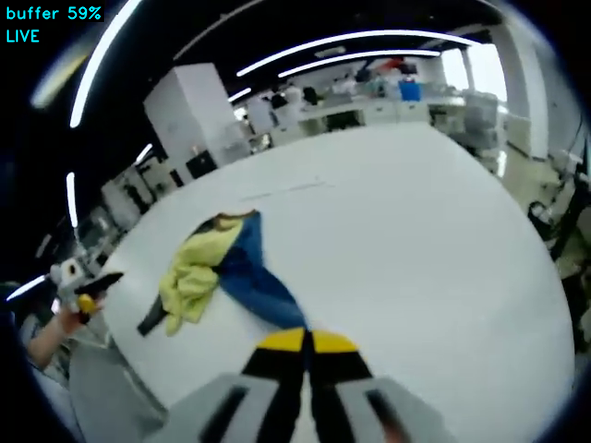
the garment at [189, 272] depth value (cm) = 30.2
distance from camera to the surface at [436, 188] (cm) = 32.8
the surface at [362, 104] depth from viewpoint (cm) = 192.8
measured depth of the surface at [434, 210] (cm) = 28.7
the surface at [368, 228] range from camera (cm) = 31.2
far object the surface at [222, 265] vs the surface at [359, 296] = surface at [222, 265]
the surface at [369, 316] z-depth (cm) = 20.5
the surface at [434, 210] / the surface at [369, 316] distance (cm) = 22.7
